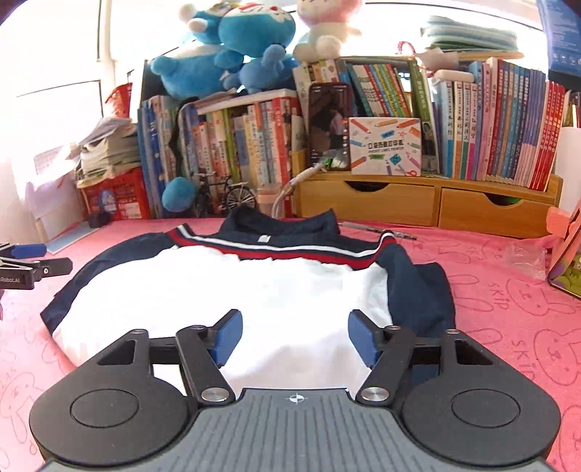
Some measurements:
Camera-to-spot at pixel [195, 371] range (centimetres)? Just the number.
Answer:
6.5
Please verify whether the lens is less than 20 cm from the spot at pixel [496, 280]. Write 1 for yes and 0 for no.
Answer:
0
What distance separates the spot at pixel [373, 41] from the camera (centimetres)? Just the number.
Answer:
39.7
Given the spot at pixel [270, 84] and the spot at pixel [471, 72], return the one farther from the camera.
Answer:
spot at pixel [270, 84]
Tell me if the spot at pixel [423, 222] is beyond 20 cm from the camera. Write 1 for yes and 0 for no.
Answer:
1
